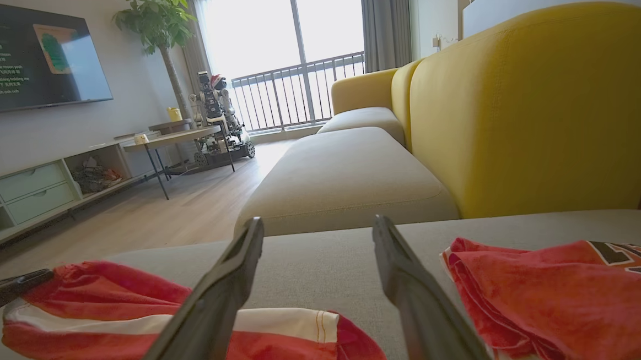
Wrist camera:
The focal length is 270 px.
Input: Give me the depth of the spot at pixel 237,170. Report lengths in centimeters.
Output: 245.8 cm.
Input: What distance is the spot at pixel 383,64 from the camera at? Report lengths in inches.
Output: That's 117.5 in.
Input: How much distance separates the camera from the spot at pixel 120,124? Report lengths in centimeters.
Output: Looks like 241.6 cm.
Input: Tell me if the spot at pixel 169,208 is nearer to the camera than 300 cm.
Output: yes
